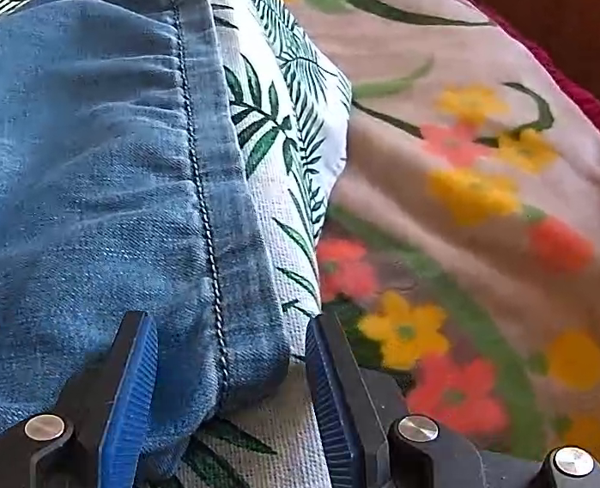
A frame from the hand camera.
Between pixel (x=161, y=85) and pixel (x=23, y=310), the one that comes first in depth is pixel (x=23, y=310).
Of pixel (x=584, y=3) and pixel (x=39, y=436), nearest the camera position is pixel (x=39, y=436).
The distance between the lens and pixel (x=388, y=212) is 53 cm.
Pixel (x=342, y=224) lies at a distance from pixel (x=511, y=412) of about 24 cm.
